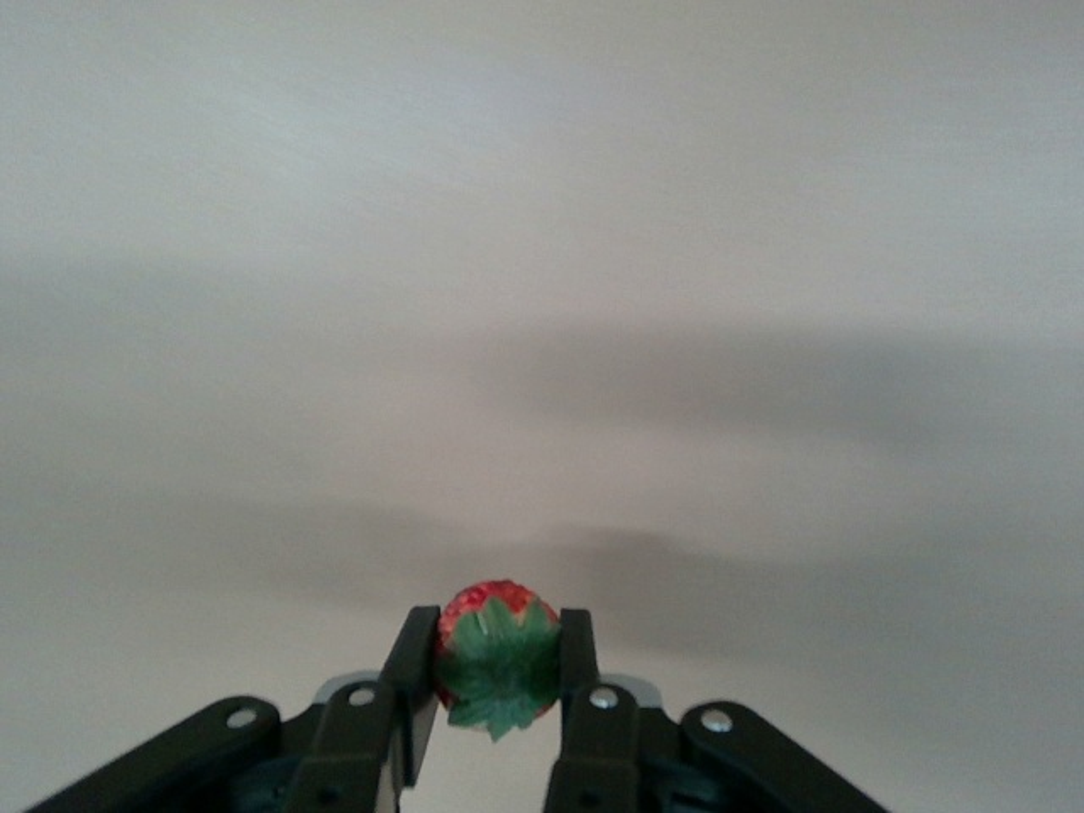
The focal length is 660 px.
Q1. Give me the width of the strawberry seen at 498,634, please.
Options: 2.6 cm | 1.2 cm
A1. 2.6 cm

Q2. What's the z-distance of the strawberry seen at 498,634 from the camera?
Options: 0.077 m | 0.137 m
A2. 0.137 m

